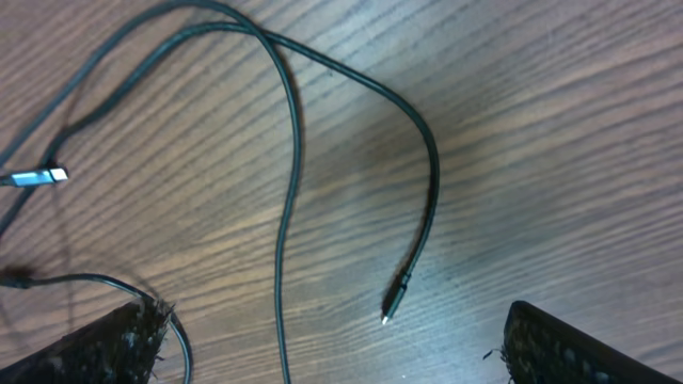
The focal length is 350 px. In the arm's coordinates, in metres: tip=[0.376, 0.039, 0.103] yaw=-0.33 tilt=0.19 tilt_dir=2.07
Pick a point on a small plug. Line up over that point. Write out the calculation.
Small plug: at (399, 286)
Spot straight below the gripper: (367, 195)
Gap right in the image ≈ 0.021 m
Gap up in the image ≈ -0.055 m
Image right, in the arm's axes = (cos(yaw), sin(yaw)) = (cos(-0.33), sin(-0.33)) = (0.946, -0.324)
Image up, in the arm's axes = (-sin(yaw), cos(yaw)) = (0.324, 0.946)
Move = gap right × image right + gap up × image up = 0.021 × (0.946, -0.324) + (-0.055) × (0.324, 0.946) = (0.002, -0.059) m
New position = tip + move = (0.376, 0.039) + (0.002, -0.059) = (0.378, -0.020) m
Length of the move = √(0.002² + (-0.059)²) = 0.059 m
Lined up before moving (within 0.02 m)? 0.059 ≥ 0.02, so no
